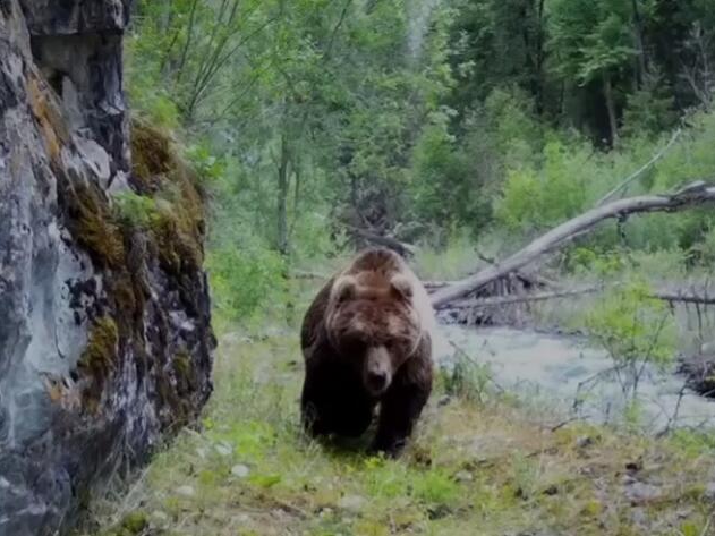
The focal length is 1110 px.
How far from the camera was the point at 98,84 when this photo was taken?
15.4ft

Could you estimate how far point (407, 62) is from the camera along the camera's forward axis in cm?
1933

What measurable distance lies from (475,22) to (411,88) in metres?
18.8

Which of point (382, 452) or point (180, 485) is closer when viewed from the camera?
point (180, 485)

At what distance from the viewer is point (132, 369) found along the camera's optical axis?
4472 millimetres

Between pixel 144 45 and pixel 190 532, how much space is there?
5418 mm

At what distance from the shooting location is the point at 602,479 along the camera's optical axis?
18.2 ft

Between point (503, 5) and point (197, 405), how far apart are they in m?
33.2

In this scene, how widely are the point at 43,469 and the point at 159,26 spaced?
7346 mm

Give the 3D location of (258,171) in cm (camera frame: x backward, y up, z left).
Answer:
(-1697, 147, 150)

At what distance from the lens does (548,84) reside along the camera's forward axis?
37310mm

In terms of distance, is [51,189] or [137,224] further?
[137,224]

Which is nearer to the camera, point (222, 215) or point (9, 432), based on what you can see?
point (9, 432)

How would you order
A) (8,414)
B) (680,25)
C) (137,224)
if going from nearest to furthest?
(8,414) < (137,224) < (680,25)

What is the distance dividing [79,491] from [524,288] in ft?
28.2

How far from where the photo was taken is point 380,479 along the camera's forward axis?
5.50 metres

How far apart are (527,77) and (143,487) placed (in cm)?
3422

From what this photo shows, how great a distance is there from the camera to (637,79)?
34.2 metres

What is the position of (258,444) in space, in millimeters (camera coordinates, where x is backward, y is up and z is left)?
(-5271, -837, 467)

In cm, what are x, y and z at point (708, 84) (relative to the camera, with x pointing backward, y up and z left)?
(-2889, 474, -907)

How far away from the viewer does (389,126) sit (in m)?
18.5

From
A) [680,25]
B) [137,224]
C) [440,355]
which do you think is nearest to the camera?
[137,224]

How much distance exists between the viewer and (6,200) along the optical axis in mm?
3108
